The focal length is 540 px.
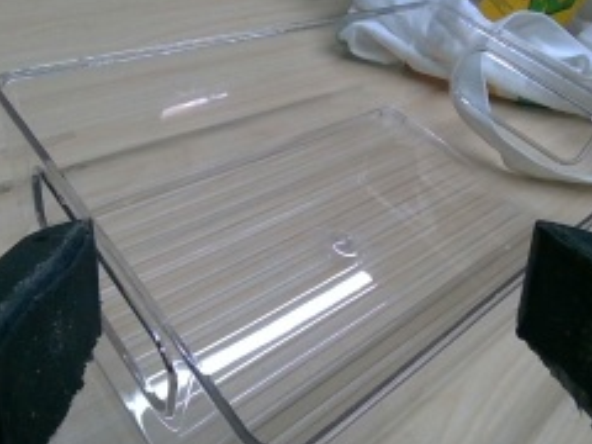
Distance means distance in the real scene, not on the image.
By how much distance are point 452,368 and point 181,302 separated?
120 mm

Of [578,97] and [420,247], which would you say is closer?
[420,247]

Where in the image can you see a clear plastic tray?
(38,129)

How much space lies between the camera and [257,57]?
38.8 centimetres

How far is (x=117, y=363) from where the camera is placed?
0.654ft

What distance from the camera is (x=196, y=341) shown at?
0.215 m

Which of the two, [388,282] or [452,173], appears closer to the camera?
[388,282]

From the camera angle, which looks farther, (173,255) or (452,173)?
(452,173)

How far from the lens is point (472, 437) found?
0.703 feet

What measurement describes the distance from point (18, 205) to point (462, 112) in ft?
0.866

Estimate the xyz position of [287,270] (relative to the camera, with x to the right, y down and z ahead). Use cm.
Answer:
(-0.5, 2.3, 25.3)

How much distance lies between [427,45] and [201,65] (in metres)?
0.164

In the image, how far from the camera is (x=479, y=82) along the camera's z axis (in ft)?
1.116

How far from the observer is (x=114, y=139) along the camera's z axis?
29.0 cm

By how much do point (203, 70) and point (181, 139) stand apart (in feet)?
0.265

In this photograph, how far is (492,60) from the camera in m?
0.392

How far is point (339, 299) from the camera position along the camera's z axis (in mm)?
249

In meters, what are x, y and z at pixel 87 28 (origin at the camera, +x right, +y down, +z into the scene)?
(-0.147, -0.136, 0.365)
